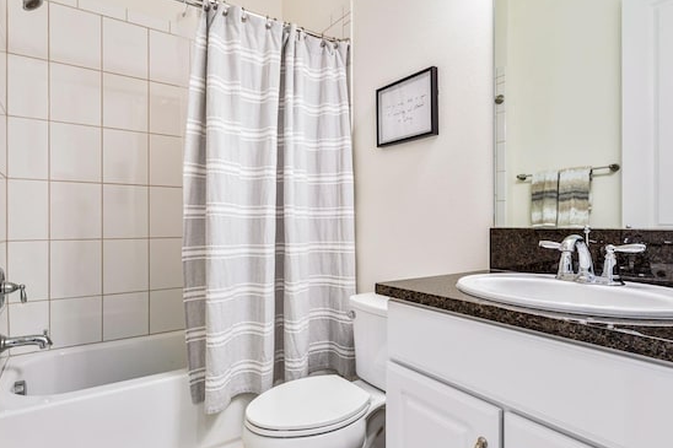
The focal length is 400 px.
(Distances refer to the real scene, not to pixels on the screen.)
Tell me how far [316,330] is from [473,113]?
1.16 m

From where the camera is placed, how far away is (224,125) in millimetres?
1562

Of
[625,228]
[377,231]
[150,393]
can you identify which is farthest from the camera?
[377,231]

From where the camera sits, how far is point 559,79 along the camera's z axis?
1197 mm

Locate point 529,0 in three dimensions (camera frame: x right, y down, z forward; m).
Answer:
(0.62, -0.72, 1.26)

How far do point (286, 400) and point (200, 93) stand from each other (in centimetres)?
119

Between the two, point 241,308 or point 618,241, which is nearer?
point 618,241

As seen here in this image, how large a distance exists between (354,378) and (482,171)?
1.11m

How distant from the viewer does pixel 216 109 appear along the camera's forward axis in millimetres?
1543

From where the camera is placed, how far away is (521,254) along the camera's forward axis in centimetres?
125

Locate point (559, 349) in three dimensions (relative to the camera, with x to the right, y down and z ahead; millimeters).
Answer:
(388, 217, 702)

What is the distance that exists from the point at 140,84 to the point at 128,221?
0.75m

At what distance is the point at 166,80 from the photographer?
2232 millimetres

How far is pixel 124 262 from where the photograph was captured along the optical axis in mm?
2131

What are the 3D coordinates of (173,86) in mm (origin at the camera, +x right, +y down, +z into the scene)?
(-923, -783, 2253)

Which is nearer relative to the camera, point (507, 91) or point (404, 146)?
point (507, 91)

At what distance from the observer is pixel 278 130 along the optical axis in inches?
69.6

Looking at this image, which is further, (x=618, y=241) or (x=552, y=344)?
(x=618, y=241)

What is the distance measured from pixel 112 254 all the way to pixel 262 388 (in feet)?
3.57

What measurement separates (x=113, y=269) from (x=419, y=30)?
1884 mm

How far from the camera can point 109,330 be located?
209 cm

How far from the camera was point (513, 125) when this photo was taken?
51.7 inches

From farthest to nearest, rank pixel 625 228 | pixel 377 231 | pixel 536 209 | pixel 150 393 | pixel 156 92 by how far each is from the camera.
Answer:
pixel 156 92 → pixel 377 231 → pixel 150 393 → pixel 536 209 → pixel 625 228
